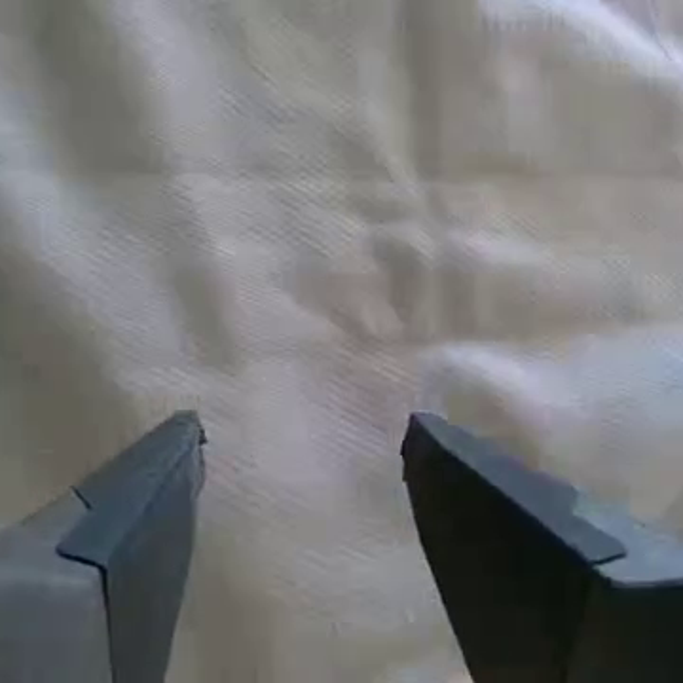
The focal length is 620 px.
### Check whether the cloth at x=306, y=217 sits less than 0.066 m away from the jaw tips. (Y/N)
N

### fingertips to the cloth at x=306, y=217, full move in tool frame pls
0.002 m right / 0.027 m up / 0.083 m forward

